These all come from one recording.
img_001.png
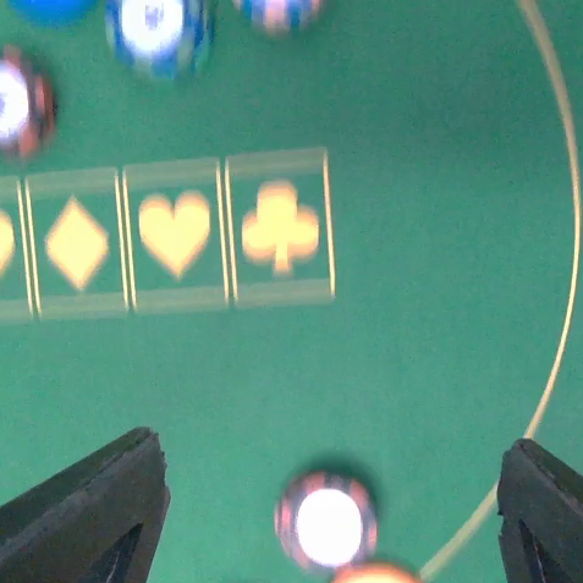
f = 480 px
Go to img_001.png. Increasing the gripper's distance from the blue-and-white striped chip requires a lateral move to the right.
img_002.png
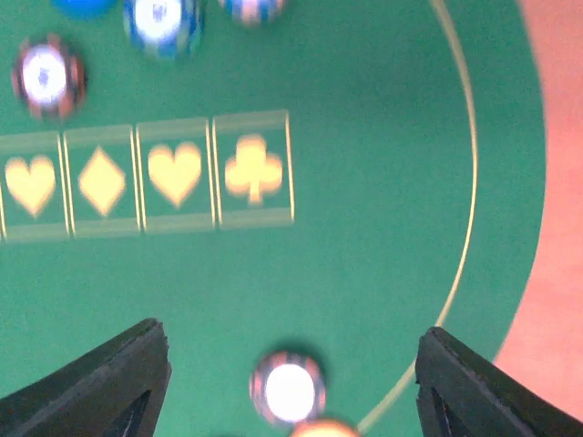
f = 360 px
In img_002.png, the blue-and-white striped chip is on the left.
